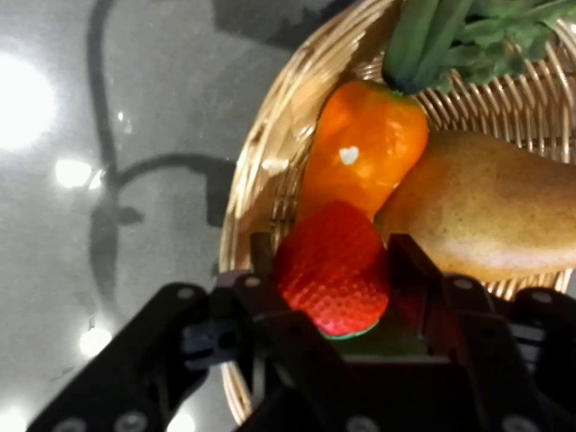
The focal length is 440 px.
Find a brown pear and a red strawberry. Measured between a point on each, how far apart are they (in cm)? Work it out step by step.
Brown pear: pixel (517, 204), depth ≈ 15.5 cm
Red strawberry: pixel (334, 266), depth ≈ 14.5 cm
Difference across the image ≈ 6.9 cm
Depth difference = 15.5 - 14.5 = 1.0 cm
Distance = sqrt(difference across the image^2 + depth difference^2) = sqrt(6.9^2 + 1.0^2) = 7.0 cm
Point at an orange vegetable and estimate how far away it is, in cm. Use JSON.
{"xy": [368, 144], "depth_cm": 16.3}
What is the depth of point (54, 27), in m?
0.17
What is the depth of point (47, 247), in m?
0.20
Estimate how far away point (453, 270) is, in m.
0.17
